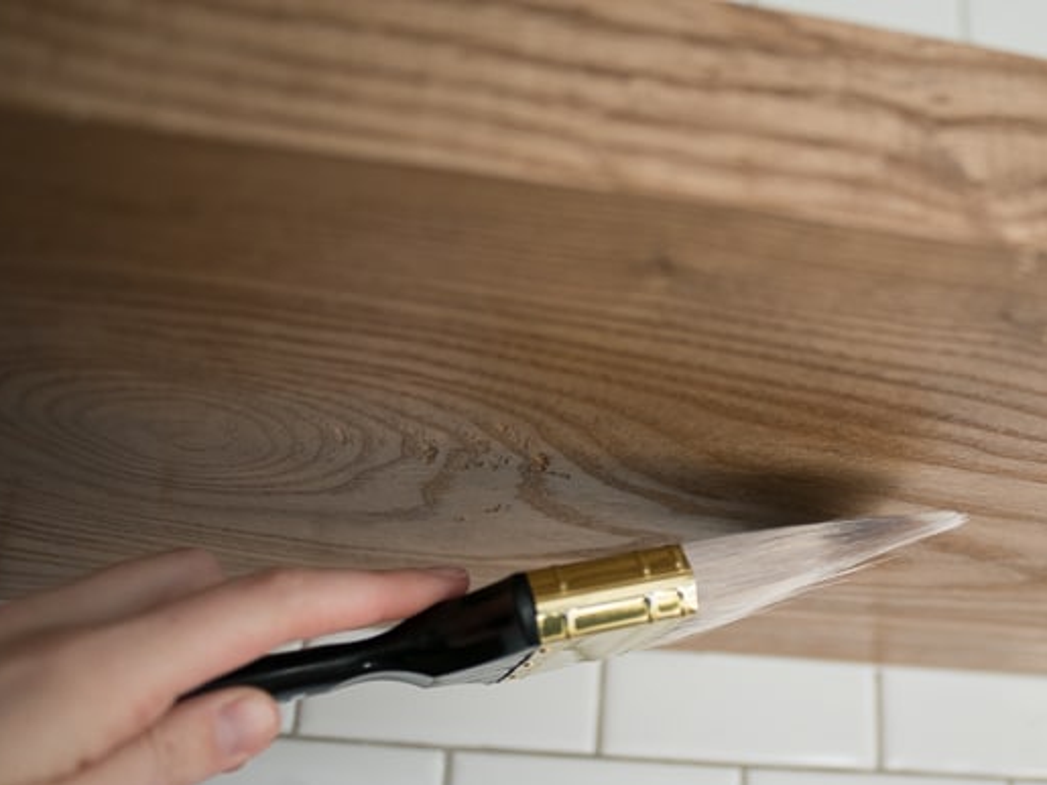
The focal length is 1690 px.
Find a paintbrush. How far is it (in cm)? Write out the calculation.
Location: (590, 611)
Opposite edges: (200, 690), (962, 519)
Size in pixels = sqrt((962 - 200)^2 + (690 - 519)^2) = 781 px
True size ≈ 17.9 cm
Distance = focal length * true size / size in pixels = 1690 * 17.9 / 781 = 38.7 cm
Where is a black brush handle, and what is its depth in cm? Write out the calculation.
Location: (409, 647)
Opposite edges: (186, 696), (535, 619)
Size in pixels = sqrt((535 - 186)^2 + (696 - 619)^2) = 357 px
True size ≈ 8.1 cm
Distance = focal length * true size / size in pixels = 1690 * 8.1 / 357 = 38.3 cm
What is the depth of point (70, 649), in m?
0.352
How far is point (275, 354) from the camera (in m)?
0.361
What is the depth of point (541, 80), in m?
0.318
